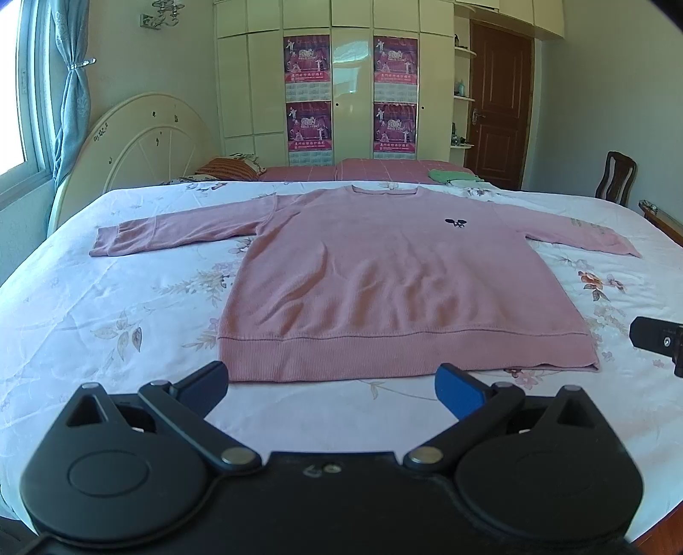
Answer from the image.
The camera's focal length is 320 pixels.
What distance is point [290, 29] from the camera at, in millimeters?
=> 1951
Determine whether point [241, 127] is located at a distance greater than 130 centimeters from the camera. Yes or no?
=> yes
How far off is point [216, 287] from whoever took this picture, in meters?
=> 0.416
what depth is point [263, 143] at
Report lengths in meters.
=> 2.539
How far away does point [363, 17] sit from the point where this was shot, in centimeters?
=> 189.8
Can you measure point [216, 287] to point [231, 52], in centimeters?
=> 265.4
